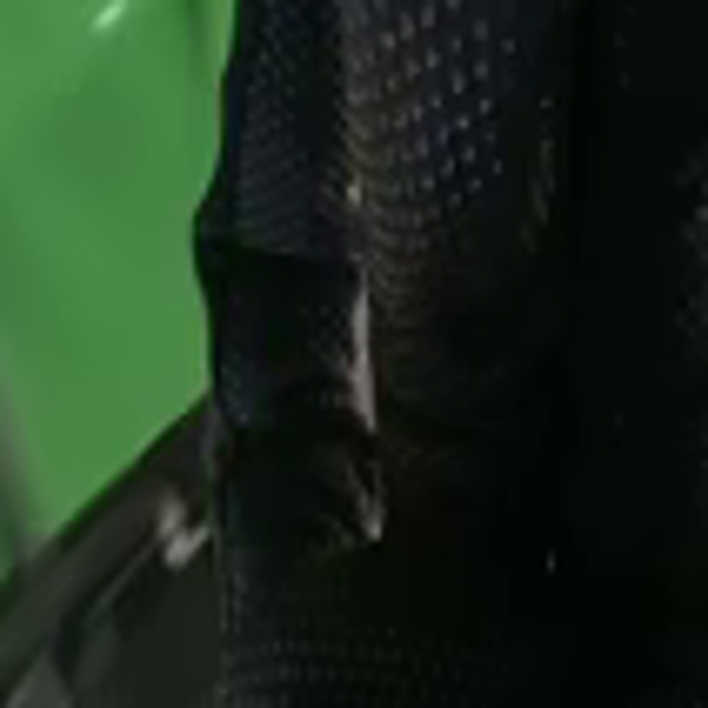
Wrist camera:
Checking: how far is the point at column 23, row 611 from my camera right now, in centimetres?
Around 258.1 centimetres
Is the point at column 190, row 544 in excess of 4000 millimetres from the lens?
No
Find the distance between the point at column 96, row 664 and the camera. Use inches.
Around 98.7 inches
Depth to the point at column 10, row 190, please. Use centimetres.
Around 123.4 centimetres
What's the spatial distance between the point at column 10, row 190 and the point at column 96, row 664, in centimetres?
Around 144.6 centimetres
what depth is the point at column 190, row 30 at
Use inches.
Around 51.5 inches
